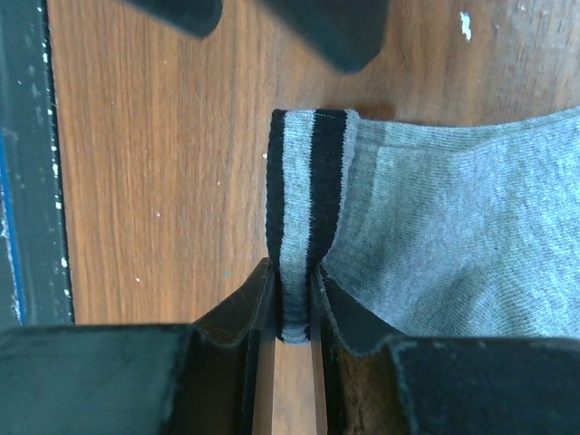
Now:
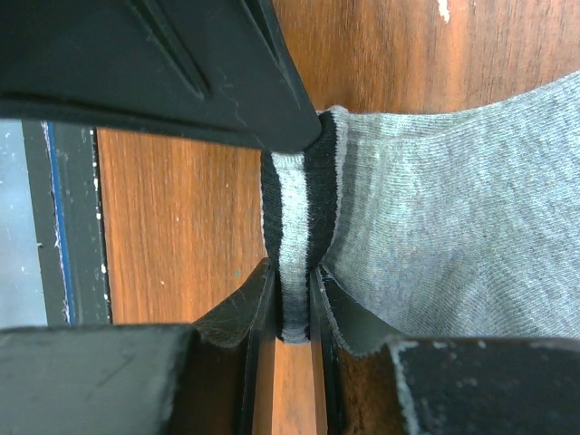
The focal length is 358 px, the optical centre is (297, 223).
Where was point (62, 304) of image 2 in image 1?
[11, 299]
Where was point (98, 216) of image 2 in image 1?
[57, 205]
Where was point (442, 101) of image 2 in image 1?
[457, 118]
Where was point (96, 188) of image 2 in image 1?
[55, 175]
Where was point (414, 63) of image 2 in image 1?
[432, 78]
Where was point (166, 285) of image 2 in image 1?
[142, 282]
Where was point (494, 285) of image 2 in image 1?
[502, 294]
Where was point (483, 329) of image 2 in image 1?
[487, 333]
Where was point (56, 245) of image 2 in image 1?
[3, 235]
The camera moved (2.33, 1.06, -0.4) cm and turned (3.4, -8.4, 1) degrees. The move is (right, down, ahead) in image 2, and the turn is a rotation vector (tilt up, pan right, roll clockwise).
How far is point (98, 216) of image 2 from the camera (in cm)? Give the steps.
In image 1: (57, 205)
Lens distortion: small
Corrected for the turn = (57, 205) rotated by (-3.4, 8.4, -1) degrees = (127, 230)
Parallax in x = 127 - 98 = 29 px
Pixels from centre = 127 - 297 = -170 px
Depth = (focal length * move right - pixels from centre * move ahead) / parallax = (358 * 2.33 - (-170) * (-0.4)) / 29 = (834.14 - 68) / 29 = 766.14 / 29 = 26.4 cm
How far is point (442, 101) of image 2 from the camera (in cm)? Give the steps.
In image 1: (457, 118)
Lens distortion: small
Corrected for the turn = (457, 118) rotated by (-3.4, 8.4, -1) degrees = (520, 130)
Parallax in x = 520 - 442 = 78 px
Pixels from centre = 520 - 297 = 223 px
Depth = (focal length * move right - pixels from centre * move ahead) / parallax = (358 * 2.33 - 223 * (-0.4)) / 78 = (834.14 - (-89.2)) / 78 = 923.34 / 78 = 11.8 cm
